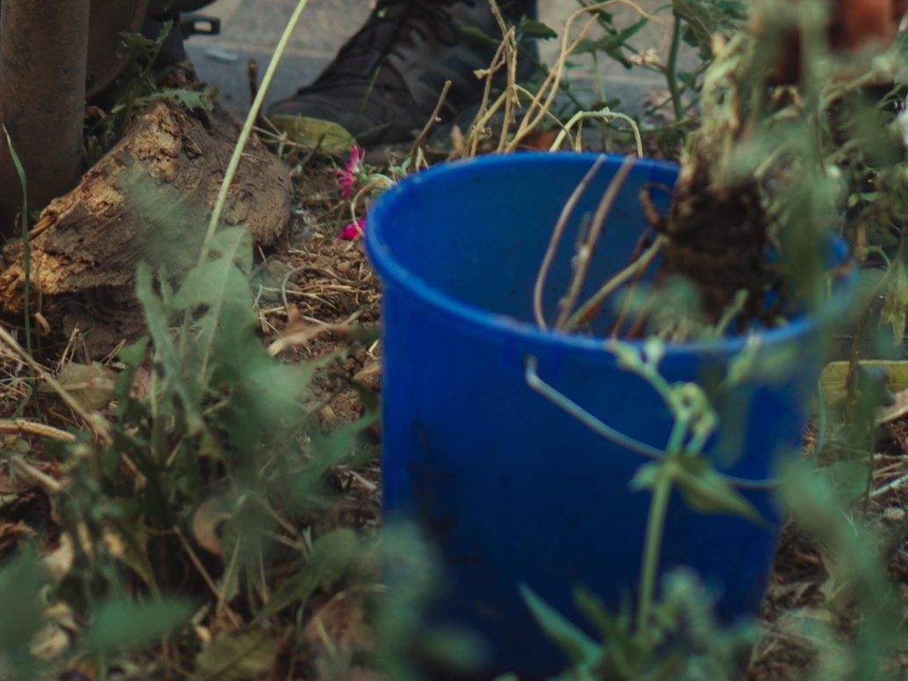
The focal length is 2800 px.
How far does the camera sit from the black sneaker located at x=404, y=64 (metres)? A rough figure will do. 2.2 m.
Tell me the distance from the camera to the blue plastic bucket located at x=523, y=433. [metres] A rough figure will do. 1.5 m.
Quick one: depth of the bucket rim located at x=523, y=326 (metres)? A rough figure will do. 1.5 m.
Can you tell how far the spot at pixel x=437, y=326 is from the camera (metres)? A rough figure will do. 1.5 m.
Is the separation between the spot at pixel x=22, y=147 and the camera under 0.9 m? True or false? False.
Quick one: depth of the spot at pixel x=151, y=422 (metres)? A rough figure will do. 1.5 m.
